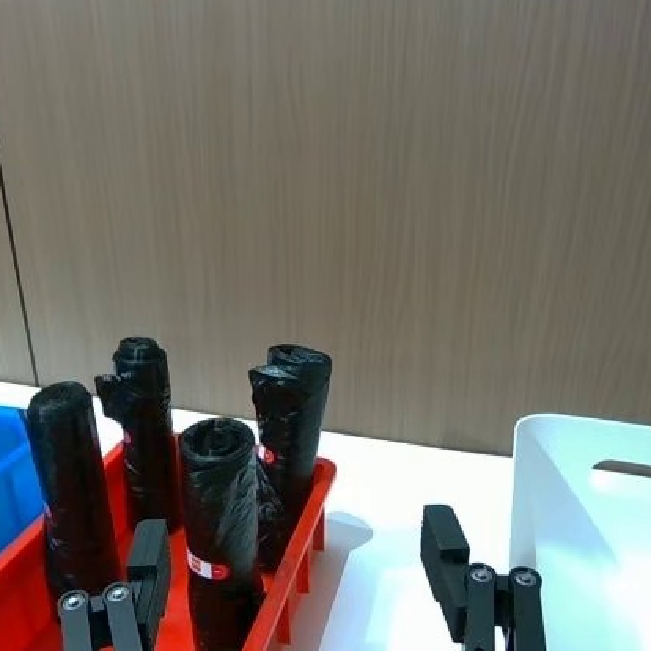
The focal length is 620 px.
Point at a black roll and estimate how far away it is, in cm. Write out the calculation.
Location: (216, 447)
Edge pixels: (188, 548), (257, 544)
Apparent size = sqrt((257 - 188)^2 + (548 - 544)^2) = 69 px
True size ≈ 3.8 cm
Distance = focal length * true size / apparent size = 620 * 3.8 / 69 = 34.1 cm
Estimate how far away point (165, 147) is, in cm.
60.6
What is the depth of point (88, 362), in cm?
73.1
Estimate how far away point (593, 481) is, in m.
0.457
